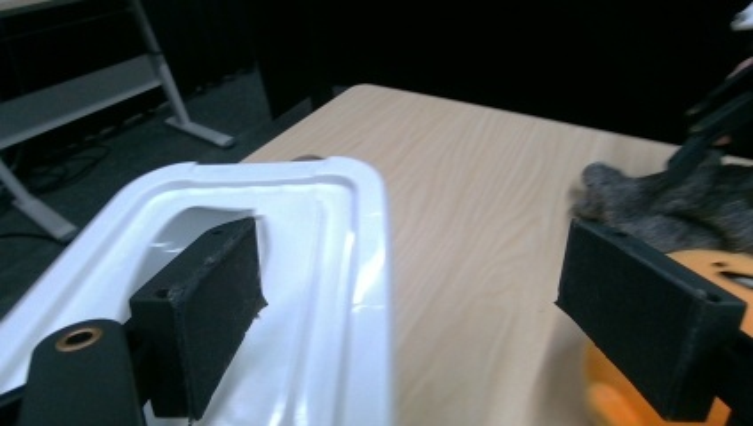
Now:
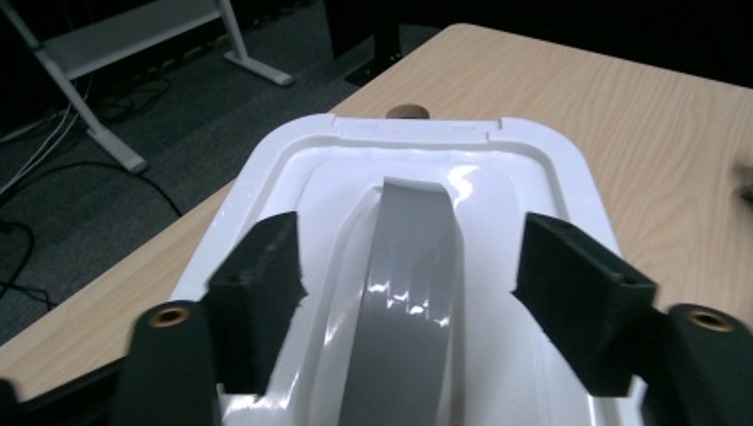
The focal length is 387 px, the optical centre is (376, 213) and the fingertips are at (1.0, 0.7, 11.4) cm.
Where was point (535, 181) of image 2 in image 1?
[344, 204]
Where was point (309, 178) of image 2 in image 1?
[165, 215]
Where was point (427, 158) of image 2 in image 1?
[263, 193]
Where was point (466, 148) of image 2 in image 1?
[295, 182]
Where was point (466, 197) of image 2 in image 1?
[288, 221]
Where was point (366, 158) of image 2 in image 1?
[214, 196]
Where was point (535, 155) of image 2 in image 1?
[348, 184]
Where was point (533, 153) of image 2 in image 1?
[347, 183]
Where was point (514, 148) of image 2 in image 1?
[333, 180]
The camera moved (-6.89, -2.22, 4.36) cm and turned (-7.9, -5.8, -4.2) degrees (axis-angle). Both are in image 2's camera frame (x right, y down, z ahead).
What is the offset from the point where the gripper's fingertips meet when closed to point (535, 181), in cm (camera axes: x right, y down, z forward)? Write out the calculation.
In image 1: (344, 204)
Lens distortion: small
With the camera's turn undone = (344, 204) rotated by (7.9, 5.8, 4.2) degrees = (386, 149)
Parallax in x = 386 - 535 = -149 px
Pixels from centre = 386 - 376 = 10 px
Depth = (focal length * move right - pixels from centre * move ahead) / parallax = (387 * (-6.89) - 10 * 4.36) / (-149) = (-2666.43 - 43.6) / (-149) = -2710.03 / (-149) = 18.2 cm
Right of the camera = (x - centre x) * depth / focal length = (535 - 376) * 18.2 / 387 = 7.5 cm
Down from the camera = (y - centre y) * depth / focal length = (181 - 213) * 18.2 / 387 = -1.5 cm
From the fingertips = (right, down, depth) - fingertips = (7.5, -1.5, 18.2) - (1.0, 0.7, 11.4) = (6.5, -2.2, 6.8) cm
Between the fingers? no
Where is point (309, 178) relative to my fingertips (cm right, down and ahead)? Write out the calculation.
In image 1: (165, 215)
Lens distortion: small
With the camera's turn undone = (165, 215) rotated by (7.9, 5.8, 4.2) degrees = (214, 149)
Parallax in x = 214 - 309 = -95 px
Pixels from centre = 214 - 376 = -162 px
Depth = (focal length * move right - pixels from centre * move ahead) / parallax = (387 * (-6.89) - (-162) * 4.36) / (-95) = (-2666.43 - (-706.32)) / (-95) = -1960.11 / (-95) = 20.6 cm
Right of the camera = (x - centre x) * depth / focal length = (309 - 376) * 20.6 / 387 = -3.6 cm
Down from the camera = (y - centre y) * depth / focal length = (178 - 213) * 20.6 / 387 = -1.9 cm
From the fingertips = (right, down, depth) - fingertips = (-3.6, -1.9, 20.6) - (1.0, 0.7, 11.4) = (-4.6, -2.6, 9.2) cm
Between the fingers? no
